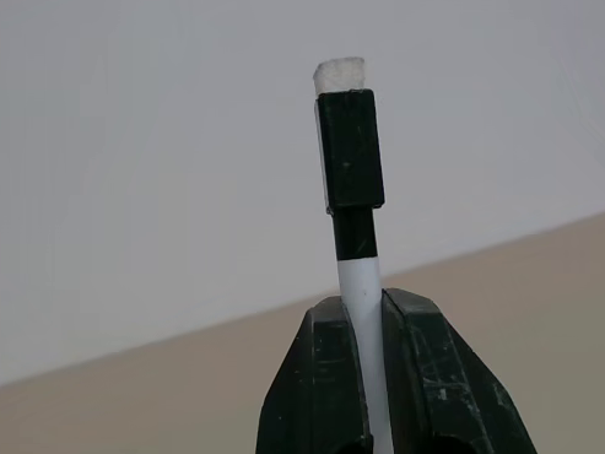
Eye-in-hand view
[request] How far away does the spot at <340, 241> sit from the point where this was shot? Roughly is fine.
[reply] Approximately 9cm.
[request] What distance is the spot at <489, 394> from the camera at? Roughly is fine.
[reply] Approximately 6cm.
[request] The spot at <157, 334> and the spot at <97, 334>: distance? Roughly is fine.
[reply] Approximately 7cm.
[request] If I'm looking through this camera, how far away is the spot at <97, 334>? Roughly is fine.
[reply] Approximately 55cm.
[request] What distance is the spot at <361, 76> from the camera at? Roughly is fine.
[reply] Approximately 9cm.
